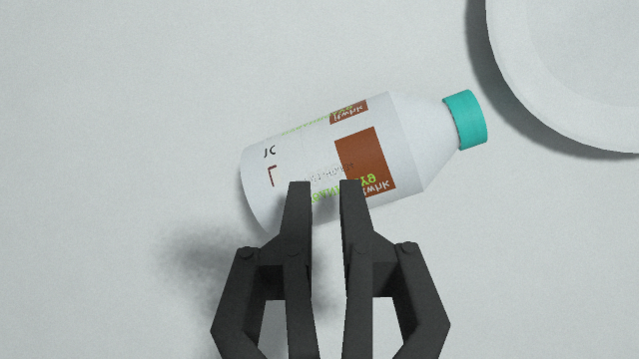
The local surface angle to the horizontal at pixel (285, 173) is 19 degrees.
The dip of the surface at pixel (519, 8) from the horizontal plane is 23 degrees.
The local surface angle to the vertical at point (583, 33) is 90 degrees.
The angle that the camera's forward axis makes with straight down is 16 degrees.
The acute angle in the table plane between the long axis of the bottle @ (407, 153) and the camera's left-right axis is 22 degrees.
